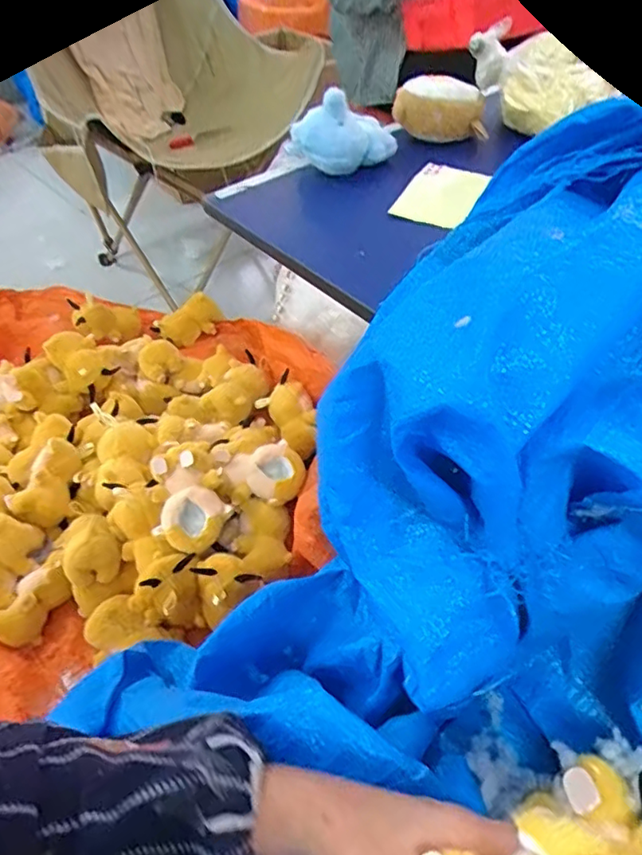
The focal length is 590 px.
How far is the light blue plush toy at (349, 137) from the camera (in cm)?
65.8
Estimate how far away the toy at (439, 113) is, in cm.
70.6
